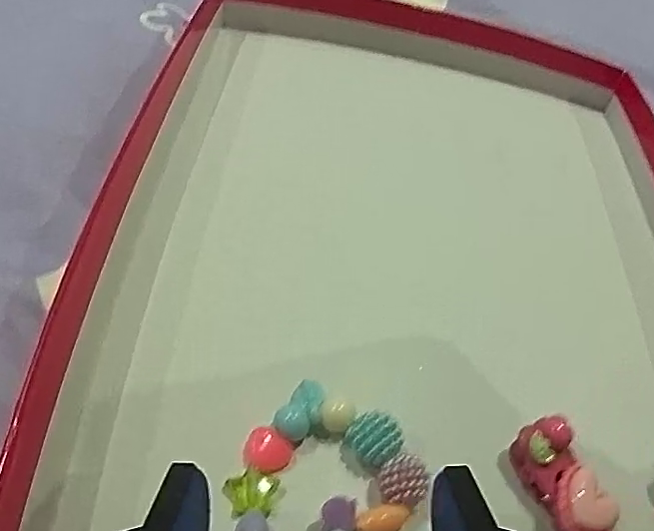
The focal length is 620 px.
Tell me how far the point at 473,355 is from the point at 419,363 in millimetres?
19

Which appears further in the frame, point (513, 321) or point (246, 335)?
point (513, 321)

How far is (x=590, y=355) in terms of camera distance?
19.5 cm

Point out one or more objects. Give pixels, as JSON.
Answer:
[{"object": "colorful bead bracelet", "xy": [319, 518]}]

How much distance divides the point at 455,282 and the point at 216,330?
8.2 centimetres

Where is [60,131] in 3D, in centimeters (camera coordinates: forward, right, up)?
(21.2, -9.9, 5.2)

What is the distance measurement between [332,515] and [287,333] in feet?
0.19

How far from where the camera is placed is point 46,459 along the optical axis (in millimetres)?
129

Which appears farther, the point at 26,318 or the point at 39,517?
the point at 26,318

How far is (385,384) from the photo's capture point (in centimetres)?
17.4

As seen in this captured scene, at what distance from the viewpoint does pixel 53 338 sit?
13.6 cm

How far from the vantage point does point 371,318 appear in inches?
7.42

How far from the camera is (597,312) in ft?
0.69

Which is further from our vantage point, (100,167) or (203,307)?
(100,167)

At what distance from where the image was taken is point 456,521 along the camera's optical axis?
9.9 centimetres

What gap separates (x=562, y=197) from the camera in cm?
24.9

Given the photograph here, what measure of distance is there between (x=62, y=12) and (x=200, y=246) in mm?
157

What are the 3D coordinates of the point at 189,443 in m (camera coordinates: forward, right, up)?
(0.151, -0.035, -0.045)
